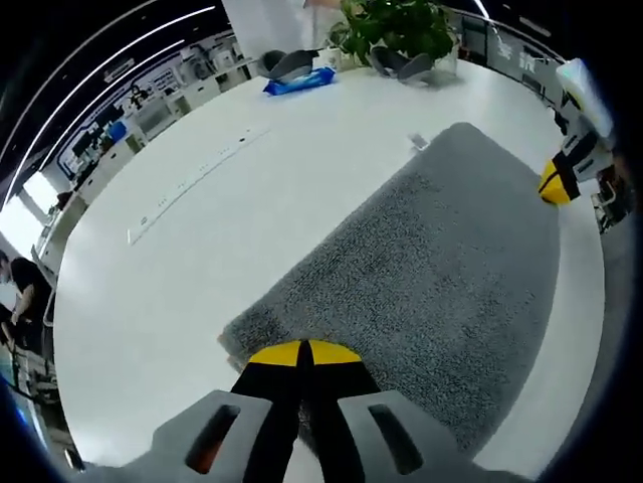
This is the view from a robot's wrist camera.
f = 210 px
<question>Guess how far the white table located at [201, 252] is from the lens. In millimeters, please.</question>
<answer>roughly 187 millimetres</answer>
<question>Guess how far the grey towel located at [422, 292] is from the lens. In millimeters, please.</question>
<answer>roughly 117 millimetres</answer>
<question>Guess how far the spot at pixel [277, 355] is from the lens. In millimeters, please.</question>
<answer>roughly 89 millimetres</answer>
